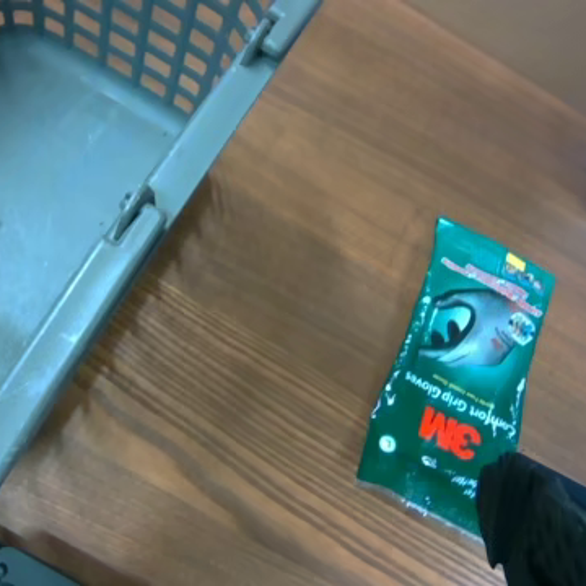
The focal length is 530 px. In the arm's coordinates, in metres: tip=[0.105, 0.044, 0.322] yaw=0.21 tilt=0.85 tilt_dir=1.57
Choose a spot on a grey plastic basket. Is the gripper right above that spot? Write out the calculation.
Grey plastic basket: pixel (192, 155)
Going straight down, the gripper lands at: (131, 491)
Gap right in the image ≈ -0.001 m
Gap up in the image ≈ 0.117 m
Image right, in the arm's axes = (cos(yaw), sin(yaw)) = (cos(0.21), sin(0.21)) = (0.978, 0.208)
Image up, in the arm's axes = (-sin(yaw), cos(yaw)) = (-0.208, 0.978)
Move = gap right × image right + gap up × image up = -0.001 × (0.978, 0.208) + 0.117 × (-0.208, 0.978) = (-0.025, 0.114) m
New position = tip + move = (0.105, 0.044) + (-0.025, 0.114) = (0.080, 0.158) m
Distance to move = √((-0.025)² + 0.114²) = 0.117 m
Lined up (within 0.02 m)? 0.117 ≥ 0.02, so no
